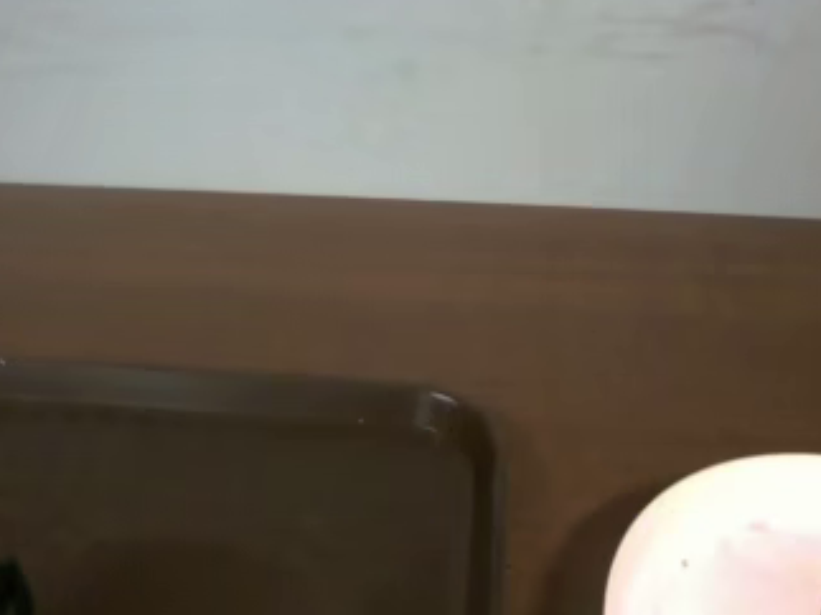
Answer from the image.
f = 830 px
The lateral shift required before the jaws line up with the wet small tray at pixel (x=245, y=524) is 73 mm to the left.
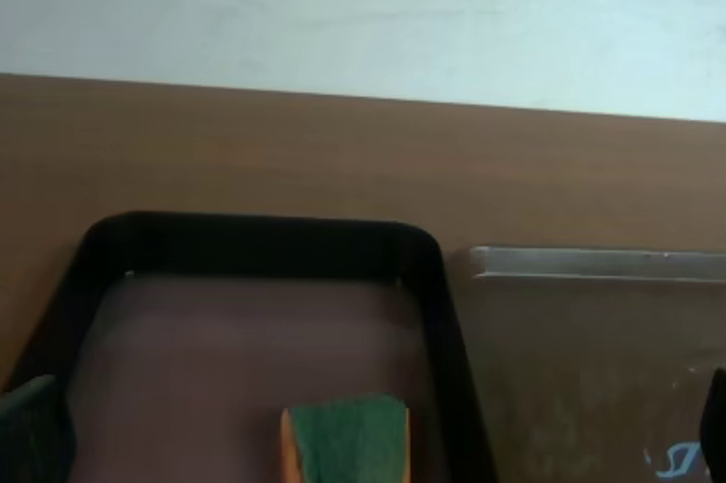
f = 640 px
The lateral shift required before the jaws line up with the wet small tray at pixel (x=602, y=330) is 121 mm to the right.
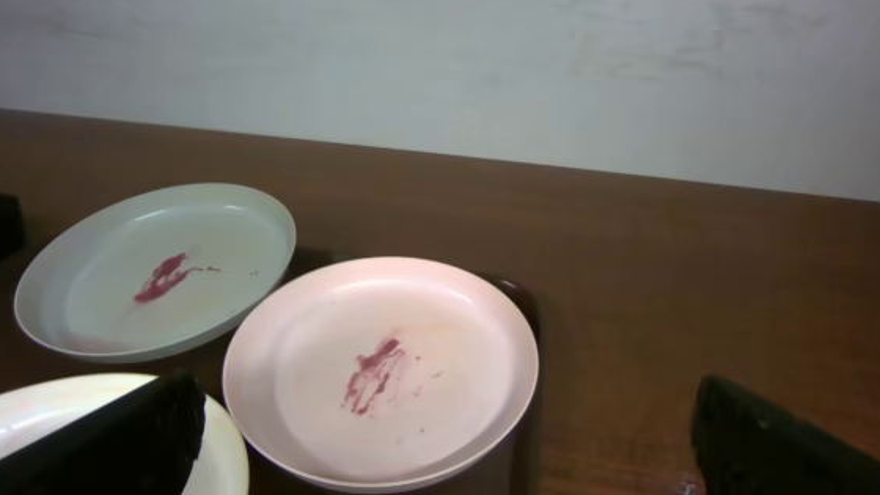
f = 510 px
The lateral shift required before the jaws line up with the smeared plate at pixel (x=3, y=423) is 228 mm to the left.
